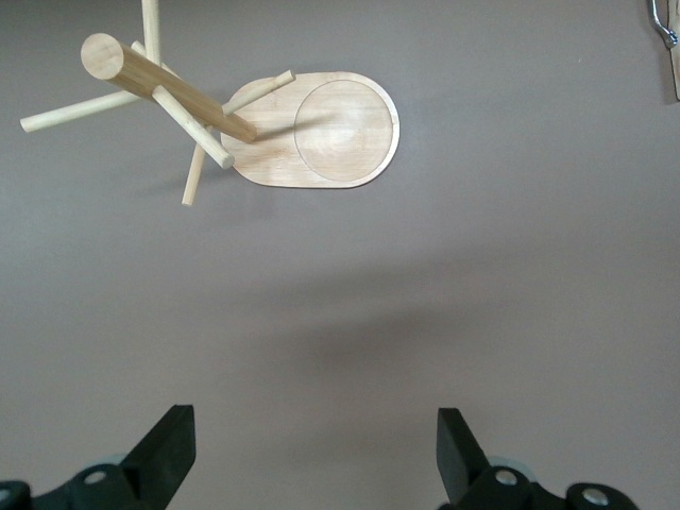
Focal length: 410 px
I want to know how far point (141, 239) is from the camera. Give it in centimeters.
53.9 cm

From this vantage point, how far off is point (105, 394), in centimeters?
57.6 cm

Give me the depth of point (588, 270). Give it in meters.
0.515 m

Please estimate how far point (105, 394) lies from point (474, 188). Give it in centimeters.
57.4 cm

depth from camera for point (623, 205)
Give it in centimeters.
50.1 cm

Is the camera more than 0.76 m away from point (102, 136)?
No

